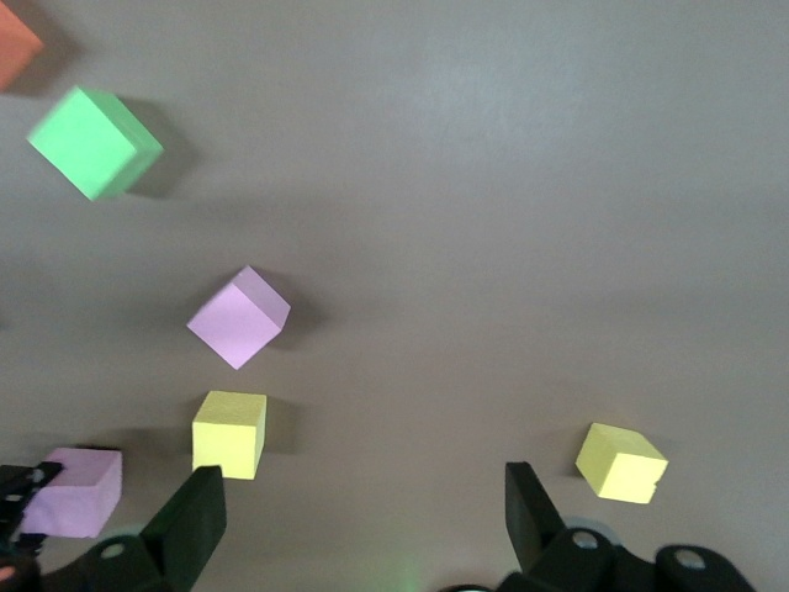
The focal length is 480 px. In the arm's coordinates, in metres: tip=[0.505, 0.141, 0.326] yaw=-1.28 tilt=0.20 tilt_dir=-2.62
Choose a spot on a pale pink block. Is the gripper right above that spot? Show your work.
Pale pink block: pixel (244, 315)
Where the gripper would land: (367, 257)
Offset right in the image ≈ -0.110 m
Offset up in the image ≈ -0.034 m
Image right, in the arm's axes = (cos(yaw), sin(yaw)) = (cos(-1.28), sin(-1.28)) = (0.287, -0.958)
Image up, in the arm's axes = (-sin(yaw), cos(yaw)) = (0.958, 0.287)
Move = offset right * image right + offset up * image up = -0.110 * (0.287, -0.958) + (-0.034) * (0.958, 0.287) = (-0.064, 0.096) m
Goal = tip + move = (0.505, 0.141) + (-0.064, 0.096) = (0.441, 0.237) m
Distance to move = sqrt((-0.064)^2 + 0.096^2) = 0.115 m
Lined up (within 0.02 m)? 0.115 >= 0.02, so no
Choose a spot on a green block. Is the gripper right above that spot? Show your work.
Green block: pixel (89, 136)
Where the gripper would land: (367, 257)
Offset right in the image ≈ -0.214 m
Offset up in the image ≈ 0.119 m
Image right, in the arm's axes = (cos(yaw), sin(yaw)) = (cos(-1.28), sin(-1.28)) = (0.287, -0.958)
Image up, in the arm's axes = (-sin(yaw), cos(yaw)) = (0.958, 0.287)
Move = offset right * image right + offset up * image up = -0.214 * (0.287, -0.958) + 0.119 * (0.958, 0.287) = (0.053, 0.239) m
Goal = tip + move = (0.505, 0.141) + (0.053, 0.239) = (0.558, 0.380) m
Distance to move = sqrt(0.053^2 + 0.239^2) = 0.245 m
Lined up (within 0.02 m)? 0.245 >= 0.02, so no
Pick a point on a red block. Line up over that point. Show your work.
Red block: pixel (20, 43)
Where the gripper would land: (367, 257)
Offset right in the image ≈ -0.271 m
Offset up in the image ≈ 0.190 m
Image right, in the arm's axes = (cos(yaw), sin(yaw)) = (cos(-1.28), sin(-1.28)) = (0.287, -0.958)
Image up, in the arm's axes = (-sin(yaw), cos(yaw)) = (0.958, 0.287)
Move = offset right * image right + offset up * image up = -0.271 * (0.287, -0.958) + 0.190 * (0.958, 0.287) = (0.104, 0.314) m
Goal = tip + move = (0.505, 0.141) + (0.104, 0.314) = (0.609, 0.455) m
Distance to move = sqrt(0.104^2 + 0.314^2) = 0.331 m
Lined up already (within 0.02 m)? 0.331 >= 0.02, so no
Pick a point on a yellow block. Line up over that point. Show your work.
Yellow block: pixel (623, 468)
Where the gripper would land: (367, 257)
Offset right in the image ≈ 0.267 m
Offset up in the image ≈ -0.226 m
Image right, in the arm's axes = (cos(yaw), sin(yaw)) = (cos(-1.28), sin(-1.28)) = (0.287, -0.958)
Image up, in the arm's axes = (-sin(yaw), cos(yaw)) = (0.958, 0.287)
Move = offset right * image right + offset up * image up = 0.267 * (0.287, -0.958) + (-0.226) * (0.958, 0.287) = (-0.140, -0.321) m
Goal = tip + move = (0.505, 0.141) + (-0.140, -0.321) = (0.365, -0.180) m
Distance to move = sqrt((-0.140)^2 + (-0.321)^2) = 0.350 m
Lined up already (within 0.02 m)? 0.350 >= 0.02, so no
